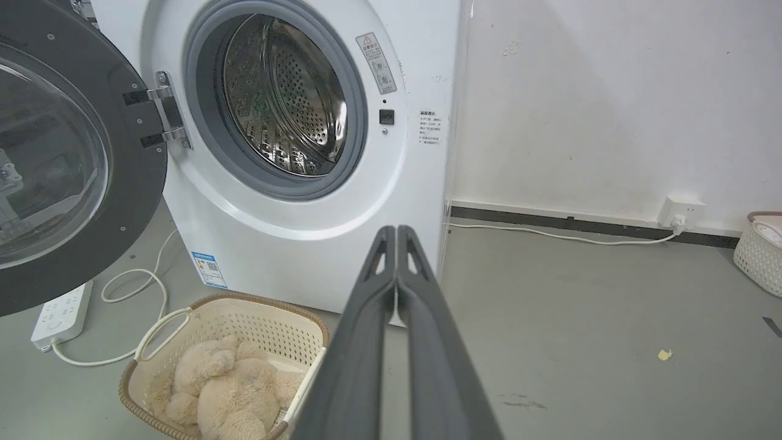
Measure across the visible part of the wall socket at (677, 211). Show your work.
Real span ~ 11.5 cm
Edge pixels: (661, 210), (703, 214)
Span in the image = sqrt((703 - 661)**2 + (214 - 210)**2) = 42 px
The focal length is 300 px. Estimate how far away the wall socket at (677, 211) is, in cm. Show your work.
Depth = focal length * real span / span in the image = 300 * 11.5 / 42 = 82.1 cm
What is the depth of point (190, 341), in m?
0.555
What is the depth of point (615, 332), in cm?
66.6
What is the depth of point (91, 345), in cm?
65.9
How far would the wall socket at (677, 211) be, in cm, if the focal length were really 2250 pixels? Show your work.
Depth = focal length * real span / span in the image = 2250 * 11.5 / 42 = 616.1 cm
